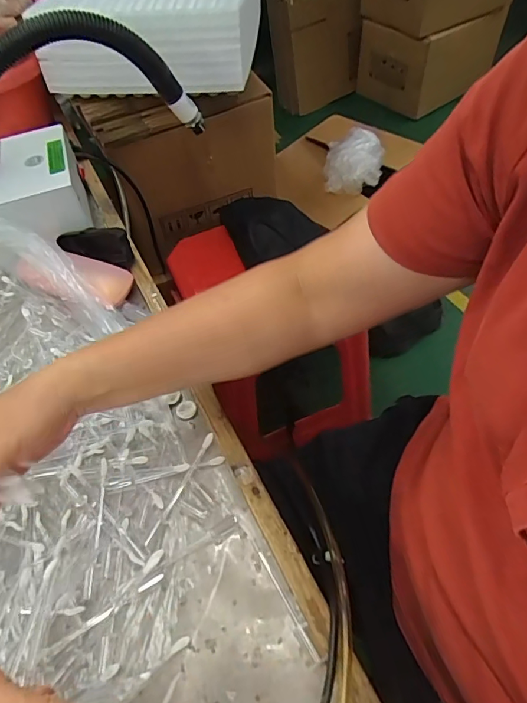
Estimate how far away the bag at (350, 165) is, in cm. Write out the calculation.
Edges: (355, 127), (354, 194)
True size ≈ 16.9 cm
Apparent size = √((355 - 354)² + (194 - 127)²) = 67 px
Focal length ≈ 470 px
Distance from the camera = focal length · true size / apparent size = 470 · 16.9 / 67 = 118.6 cm
